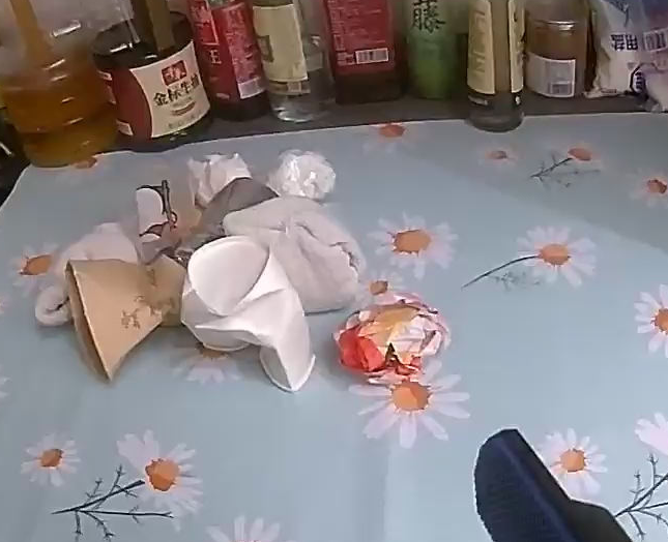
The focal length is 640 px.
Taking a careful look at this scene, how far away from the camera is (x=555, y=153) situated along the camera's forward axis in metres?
0.527

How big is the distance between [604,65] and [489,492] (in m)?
0.574

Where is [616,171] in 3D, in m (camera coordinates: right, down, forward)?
(0.245, -0.083, 0.502)

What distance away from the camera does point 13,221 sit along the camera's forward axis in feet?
1.791

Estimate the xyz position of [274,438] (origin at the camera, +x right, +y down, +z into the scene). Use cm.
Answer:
(-3.2, 9.6, 35.5)

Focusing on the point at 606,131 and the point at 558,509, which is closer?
the point at 558,509

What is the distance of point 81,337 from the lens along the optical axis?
1.281 ft

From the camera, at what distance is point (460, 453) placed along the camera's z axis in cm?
33.6

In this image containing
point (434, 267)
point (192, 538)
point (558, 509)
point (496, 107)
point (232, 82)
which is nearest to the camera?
point (558, 509)

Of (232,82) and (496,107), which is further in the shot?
(232,82)

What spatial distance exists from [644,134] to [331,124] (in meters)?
0.303

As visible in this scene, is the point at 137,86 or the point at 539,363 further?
the point at 137,86

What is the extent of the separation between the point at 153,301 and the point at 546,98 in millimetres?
434

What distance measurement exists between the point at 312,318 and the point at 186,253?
0.093 meters

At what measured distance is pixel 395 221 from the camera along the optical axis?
0.484 m

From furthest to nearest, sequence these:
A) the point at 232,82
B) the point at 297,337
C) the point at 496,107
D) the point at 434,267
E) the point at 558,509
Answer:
the point at 232,82
the point at 496,107
the point at 434,267
the point at 297,337
the point at 558,509

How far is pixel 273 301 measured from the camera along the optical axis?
0.338 meters

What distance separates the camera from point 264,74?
0.584 metres

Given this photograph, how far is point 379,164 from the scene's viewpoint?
1.780 ft

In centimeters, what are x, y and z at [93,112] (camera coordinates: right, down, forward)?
(-24.1, -16.4, 60.2)

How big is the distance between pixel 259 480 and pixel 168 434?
0.219 ft

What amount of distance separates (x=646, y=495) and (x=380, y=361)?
17.0 centimetres

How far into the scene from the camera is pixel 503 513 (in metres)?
0.101
